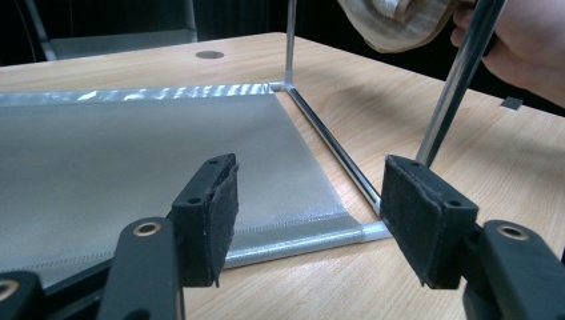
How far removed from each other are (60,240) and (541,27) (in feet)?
1.23

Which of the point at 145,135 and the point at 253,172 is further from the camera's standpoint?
the point at 145,135

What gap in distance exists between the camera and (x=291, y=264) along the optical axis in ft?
0.58

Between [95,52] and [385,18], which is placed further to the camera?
[95,52]

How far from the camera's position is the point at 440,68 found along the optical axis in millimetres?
1025

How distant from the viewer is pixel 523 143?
0.33 m

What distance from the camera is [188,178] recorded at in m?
0.23

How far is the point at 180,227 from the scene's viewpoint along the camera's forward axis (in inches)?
2.84

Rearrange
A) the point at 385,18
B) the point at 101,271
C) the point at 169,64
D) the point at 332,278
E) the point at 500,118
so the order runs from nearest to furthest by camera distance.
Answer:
1. the point at 101,271
2. the point at 332,278
3. the point at 385,18
4. the point at 500,118
5. the point at 169,64

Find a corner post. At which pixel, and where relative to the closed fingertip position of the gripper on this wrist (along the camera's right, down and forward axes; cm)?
[457, 80], offset (7.2, -4.5, 2.1)

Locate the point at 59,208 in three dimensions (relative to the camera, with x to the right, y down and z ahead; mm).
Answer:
(-155, 33, 198)

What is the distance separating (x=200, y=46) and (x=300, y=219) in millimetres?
472

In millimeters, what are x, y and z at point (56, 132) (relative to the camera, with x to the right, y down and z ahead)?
(-215, -27, 273)

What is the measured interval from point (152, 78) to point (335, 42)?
1.16m

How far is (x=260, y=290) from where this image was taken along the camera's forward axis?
162 millimetres

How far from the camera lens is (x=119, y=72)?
41.3 centimetres

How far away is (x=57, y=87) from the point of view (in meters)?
0.36

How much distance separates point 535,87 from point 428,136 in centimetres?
18.0

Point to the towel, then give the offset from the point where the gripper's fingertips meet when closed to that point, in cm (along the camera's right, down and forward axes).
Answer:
(401, 20), offset (11.0, -14.9, 17.8)
